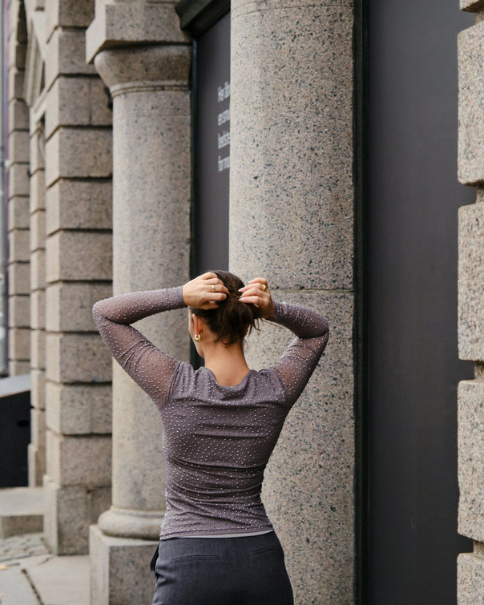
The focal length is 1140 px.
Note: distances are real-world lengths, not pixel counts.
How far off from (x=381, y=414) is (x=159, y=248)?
2887 millimetres

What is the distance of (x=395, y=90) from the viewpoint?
423cm

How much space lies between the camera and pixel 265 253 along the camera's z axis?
461cm

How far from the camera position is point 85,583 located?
792 cm

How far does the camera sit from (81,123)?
29.3 ft

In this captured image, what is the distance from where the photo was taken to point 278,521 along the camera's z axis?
4.54m

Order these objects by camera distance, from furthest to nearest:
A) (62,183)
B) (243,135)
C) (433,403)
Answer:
(62,183)
(243,135)
(433,403)

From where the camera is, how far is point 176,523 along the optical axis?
3036mm

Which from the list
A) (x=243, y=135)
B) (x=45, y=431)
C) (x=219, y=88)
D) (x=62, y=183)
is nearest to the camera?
(x=243, y=135)

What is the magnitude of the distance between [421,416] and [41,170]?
330 inches

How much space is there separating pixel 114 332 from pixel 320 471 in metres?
1.59

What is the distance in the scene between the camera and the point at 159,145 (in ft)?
22.9

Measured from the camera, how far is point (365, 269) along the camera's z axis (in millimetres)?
4523

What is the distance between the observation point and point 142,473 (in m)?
7.06

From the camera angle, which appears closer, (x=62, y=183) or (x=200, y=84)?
(x=200, y=84)

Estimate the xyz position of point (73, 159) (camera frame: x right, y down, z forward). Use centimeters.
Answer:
(-132, -112, 892)

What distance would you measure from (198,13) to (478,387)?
4.11 metres

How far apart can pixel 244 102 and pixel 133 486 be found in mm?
3175

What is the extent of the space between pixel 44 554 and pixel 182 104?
3.99 meters

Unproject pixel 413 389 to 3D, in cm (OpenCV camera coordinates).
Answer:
(61, 31, 409)

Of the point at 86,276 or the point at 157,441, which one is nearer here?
the point at 157,441

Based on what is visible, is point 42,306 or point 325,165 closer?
point 325,165

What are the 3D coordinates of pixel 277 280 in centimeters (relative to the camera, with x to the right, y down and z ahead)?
(14, -9, 458)
